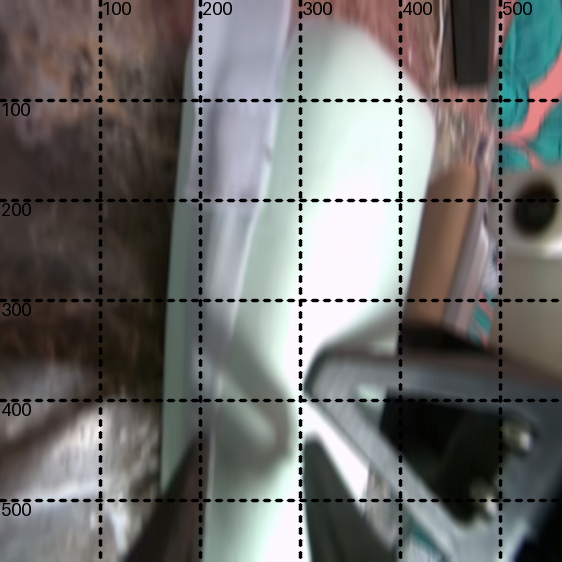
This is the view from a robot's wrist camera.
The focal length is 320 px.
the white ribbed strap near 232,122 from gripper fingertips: 8.7 cm
